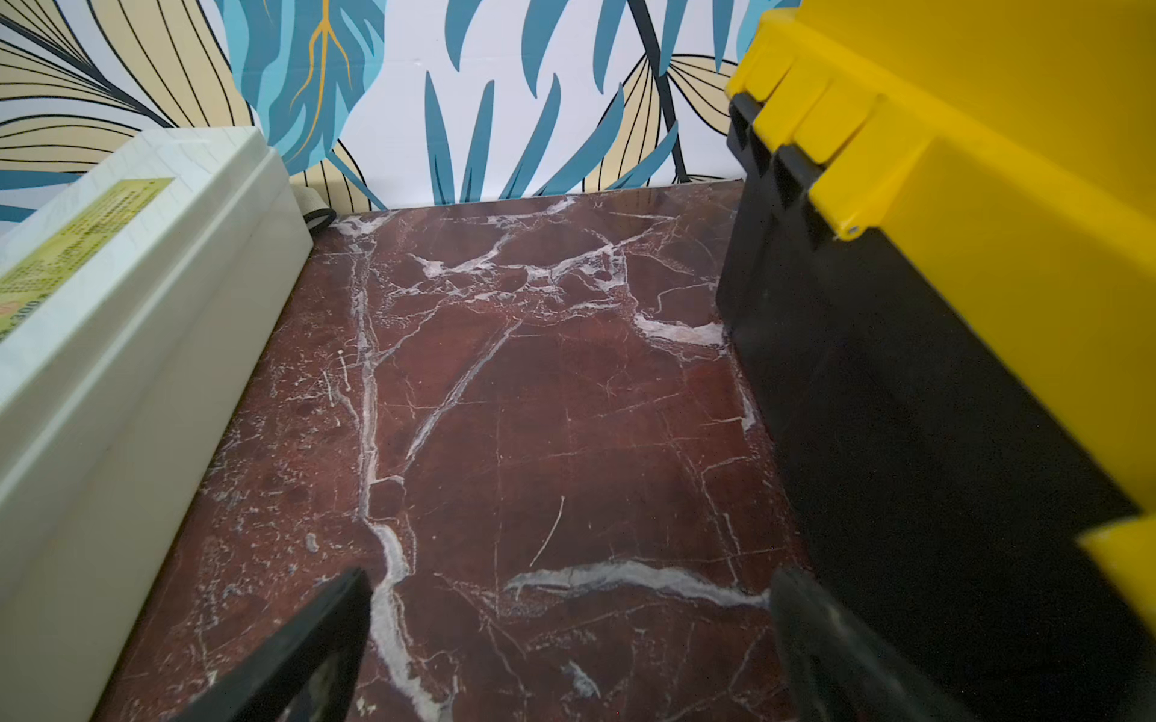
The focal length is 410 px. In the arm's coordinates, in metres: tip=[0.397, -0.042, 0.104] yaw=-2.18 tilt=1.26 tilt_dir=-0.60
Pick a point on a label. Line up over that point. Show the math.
Label: pixel (98, 234)
Spot straight below the gripper: (573, 672)
Gap right in the image ≈ -0.233 m
Gap up in the image ≈ 0.145 m
Image right, in the arm's axes = (cos(yaw), sin(yaw)) = (cos(-2.18), sin(-2.18)) = (-0.572, -0.820)
Image up, in the arm's axes = (-sin(yaw), cos(yaw)) = (0.820, -0.572)
Move = gap right · image right + gap up · image up = -0.233 · (-0.572, -0.820) + 0.145 · (0.820, -0.572) = (0.252, 0.108) m
Goal = tip + move = (0.397, -0.042) + (0.252, 0.108) = (0.649, 0.066) m
Length of the move = √(0.252² + 0.108²) = 0.274 m
Already lined up (within 0.02 m)? 0.274 ≥ 0.02, so no
